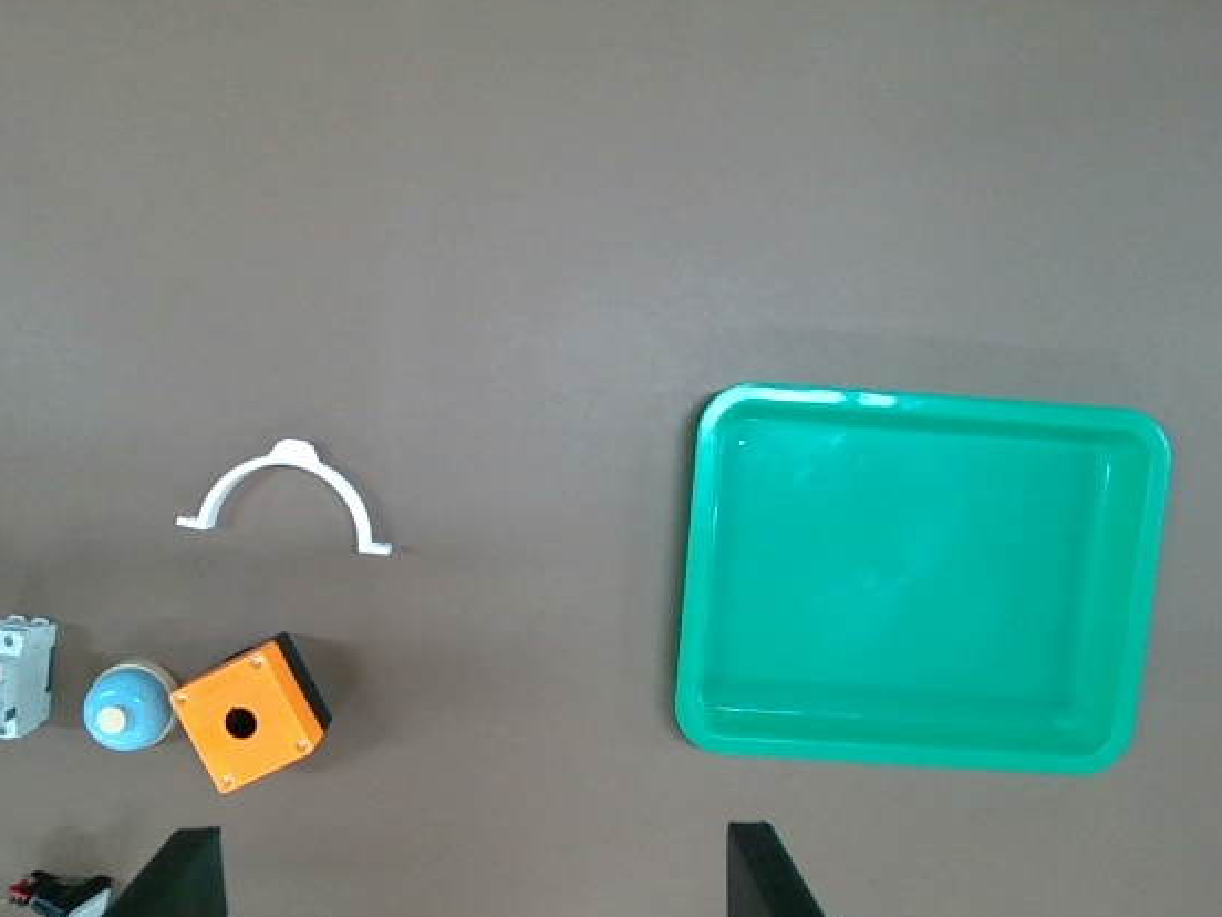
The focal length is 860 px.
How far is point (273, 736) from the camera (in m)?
0.575
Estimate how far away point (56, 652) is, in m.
0.633
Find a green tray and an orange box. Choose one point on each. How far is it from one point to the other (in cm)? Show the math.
Green tray: pixel (922, 570), depth ~ 62.6 cm
Orange box: pixel (253, 714), depth ~ 57.3 cm
Gap across the image ~ 48.2 cm
Depth gap = 62.6 - 57.3 = 5.3 cm
Distance = sqrt(gap across the image**2 + depth gap**2) = sqrt(48.2**2 + 5.3**2) = 48.5 cm
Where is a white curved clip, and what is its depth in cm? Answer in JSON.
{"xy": [293, 452], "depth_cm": 60.6}
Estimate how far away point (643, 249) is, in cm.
60.5
